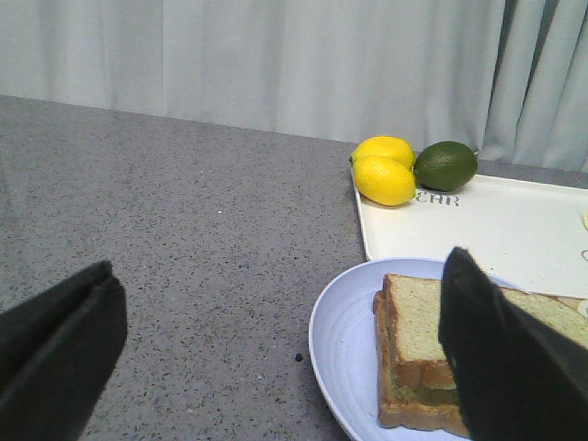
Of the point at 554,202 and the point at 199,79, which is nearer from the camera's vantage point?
the point at 554,202

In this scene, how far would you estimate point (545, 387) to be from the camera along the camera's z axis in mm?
70

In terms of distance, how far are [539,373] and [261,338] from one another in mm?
294

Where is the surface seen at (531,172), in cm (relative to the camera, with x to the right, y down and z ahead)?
(38.0, -4.5, 72.8)

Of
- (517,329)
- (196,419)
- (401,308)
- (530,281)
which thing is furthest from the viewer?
(530,281)

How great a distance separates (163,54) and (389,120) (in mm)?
365

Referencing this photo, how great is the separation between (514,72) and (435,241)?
33.4 cm

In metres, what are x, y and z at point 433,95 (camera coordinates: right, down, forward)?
(0.215, -0.163, 0.703)

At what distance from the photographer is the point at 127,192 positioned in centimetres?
51.5

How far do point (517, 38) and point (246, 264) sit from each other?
51.6cm

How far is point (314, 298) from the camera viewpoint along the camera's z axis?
395 mm

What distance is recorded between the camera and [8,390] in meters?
0.062

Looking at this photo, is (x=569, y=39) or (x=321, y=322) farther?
(x=569, y=39)

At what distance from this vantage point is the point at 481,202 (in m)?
0.603

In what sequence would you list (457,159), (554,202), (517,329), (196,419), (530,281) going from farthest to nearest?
1. (554,202)
2. (457,159)
3. (530,281)
4. (196,419)
5. (517,329)

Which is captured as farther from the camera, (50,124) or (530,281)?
(50,124)

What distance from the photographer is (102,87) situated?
713 mm

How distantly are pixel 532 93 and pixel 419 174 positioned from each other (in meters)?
0.256

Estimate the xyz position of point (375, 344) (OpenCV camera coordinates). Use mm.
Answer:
(63, 112, 352)

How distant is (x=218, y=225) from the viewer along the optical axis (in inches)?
18.79

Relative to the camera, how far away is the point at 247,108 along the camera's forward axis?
2.371 feet

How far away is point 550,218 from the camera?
0.587 m

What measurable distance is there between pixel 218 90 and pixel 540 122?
50.9cm
